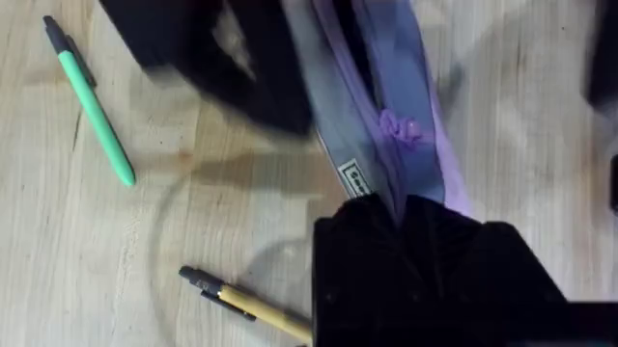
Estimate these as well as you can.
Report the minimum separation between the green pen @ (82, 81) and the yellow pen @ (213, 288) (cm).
7.2

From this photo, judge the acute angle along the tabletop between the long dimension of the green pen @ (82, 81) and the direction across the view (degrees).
63

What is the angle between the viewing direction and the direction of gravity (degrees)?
6

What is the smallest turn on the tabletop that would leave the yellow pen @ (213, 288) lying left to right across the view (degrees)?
27

